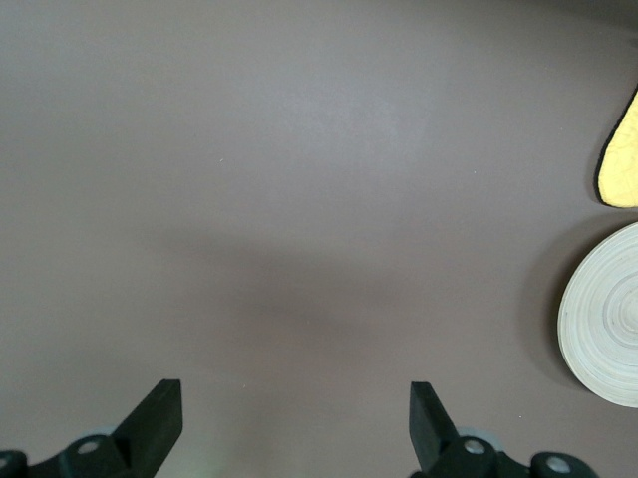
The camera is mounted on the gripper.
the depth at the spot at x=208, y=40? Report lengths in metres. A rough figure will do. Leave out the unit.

0.54

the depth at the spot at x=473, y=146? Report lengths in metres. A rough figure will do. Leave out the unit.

0.56

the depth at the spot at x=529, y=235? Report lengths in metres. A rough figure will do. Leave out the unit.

0.58

